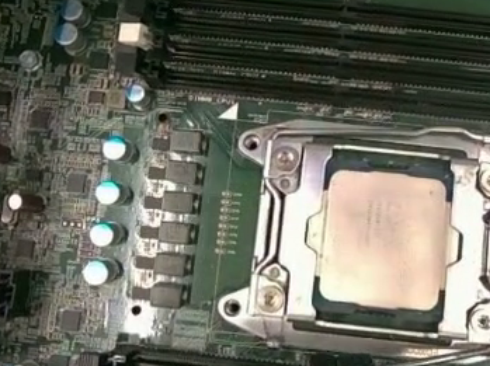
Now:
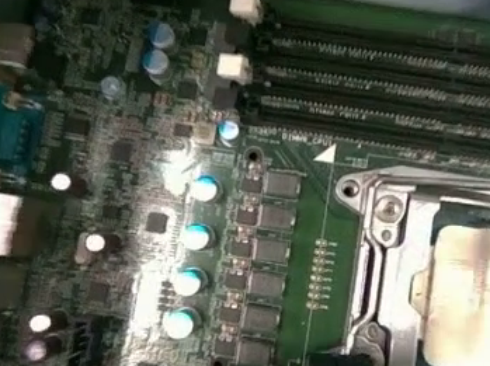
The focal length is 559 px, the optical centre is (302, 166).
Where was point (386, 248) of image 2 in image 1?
[285, 195]
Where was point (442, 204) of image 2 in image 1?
[335, 151]
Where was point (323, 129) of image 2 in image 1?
[226, 89]
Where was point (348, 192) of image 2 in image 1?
[251, 146]
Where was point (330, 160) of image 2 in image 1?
[233, 117]
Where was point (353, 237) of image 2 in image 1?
[256, 187]
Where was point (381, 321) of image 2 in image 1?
[281, 262]
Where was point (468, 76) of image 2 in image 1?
[359, 33]
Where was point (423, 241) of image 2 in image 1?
[317, 187]
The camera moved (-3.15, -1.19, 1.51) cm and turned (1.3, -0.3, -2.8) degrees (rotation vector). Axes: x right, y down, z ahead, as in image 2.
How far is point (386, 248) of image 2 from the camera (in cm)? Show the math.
Match in image 1: (285, 195)
Lens distortion: small
Without the rotation = (285, 195) rotated by (-1.3, 0.3, 2.8) degrees = (286, 207)
Disparity in x = 286 − 386 = -100 px
Pixels from centre = 286 − 302 = -16 px
Depth = (focal length × move right − pixels from centre × move ahead) ÷ disparity = (559 × (-3.15) − (-16) × 1.51) ÷ (-100) = (-1760.85 − (-24.16)) ÷ (-100) = -1736.69 ÷ (-100) = 17.4 cm
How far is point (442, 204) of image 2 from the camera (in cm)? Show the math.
Match in image 1: (335, 151)
Lens distortion: small
Without the rotation = (335, 151) rotated by (-1.3, 0.3, 2.8) degrees = (338, 165)
Disparity in x = 338 − 442 = -104 px
Pixels from centre = 338 − 302 = 36 px
Depth = (focal length × move right − pixels from centre × move ahead) ÷ disparity = (559 × (-3.15) − 36 × 1.51) ÷ (-104) = (-1760.85 − 54.36) ÷ (-104) = -1815.21 ÷ (-104) = 17.5 cm
